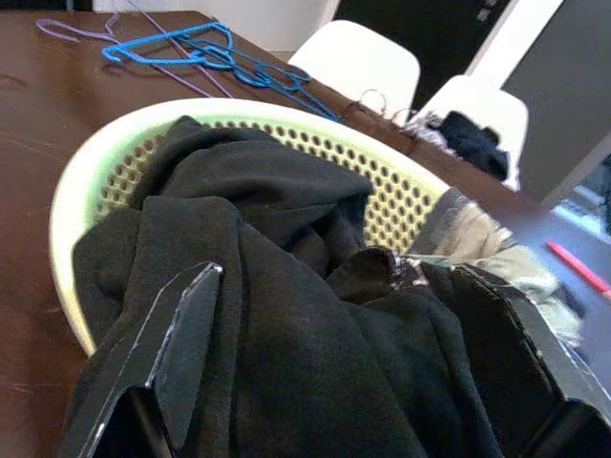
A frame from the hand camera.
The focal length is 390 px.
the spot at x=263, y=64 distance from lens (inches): 28
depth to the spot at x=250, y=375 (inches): 4
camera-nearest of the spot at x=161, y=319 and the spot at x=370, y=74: spot at x=161, y=319
